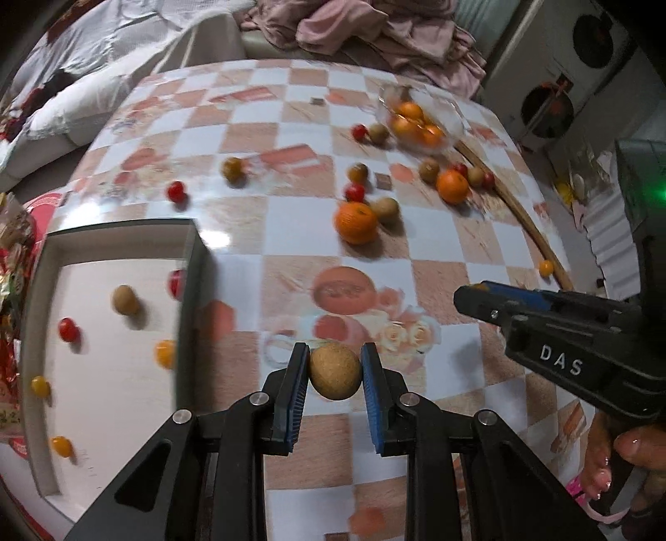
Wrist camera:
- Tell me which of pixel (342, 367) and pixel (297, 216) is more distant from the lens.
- Pixel (297, 216).
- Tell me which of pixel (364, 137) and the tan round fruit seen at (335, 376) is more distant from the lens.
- Pixel (364, 137).
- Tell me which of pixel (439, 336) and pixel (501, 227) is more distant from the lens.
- Pixel (501, 227).
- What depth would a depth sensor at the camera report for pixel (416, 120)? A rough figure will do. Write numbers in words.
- Twenty-nine centimetres.
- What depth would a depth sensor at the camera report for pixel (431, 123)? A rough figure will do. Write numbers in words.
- Thirty-one centimetres.
